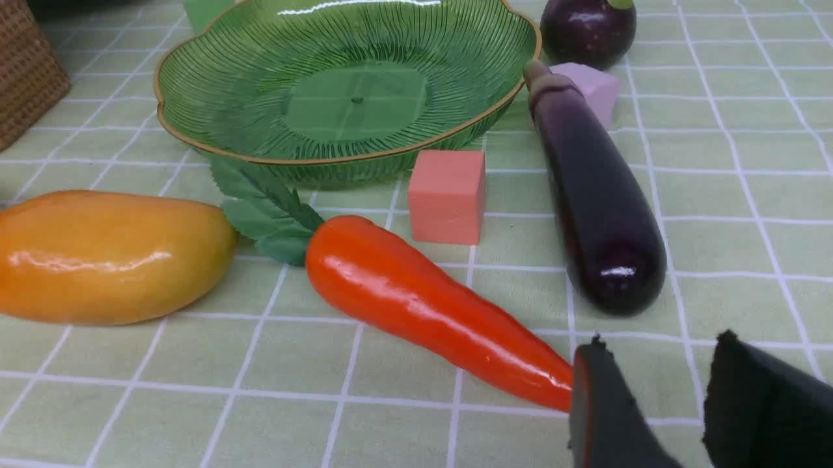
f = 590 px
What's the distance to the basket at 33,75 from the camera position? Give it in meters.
Close to 0.427 meters.
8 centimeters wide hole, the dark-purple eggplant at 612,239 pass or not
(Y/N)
Y
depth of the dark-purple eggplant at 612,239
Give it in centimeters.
Roughly 24.8 centimeters from the viewpoint.
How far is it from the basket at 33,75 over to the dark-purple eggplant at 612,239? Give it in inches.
Close to 16.6 inches.
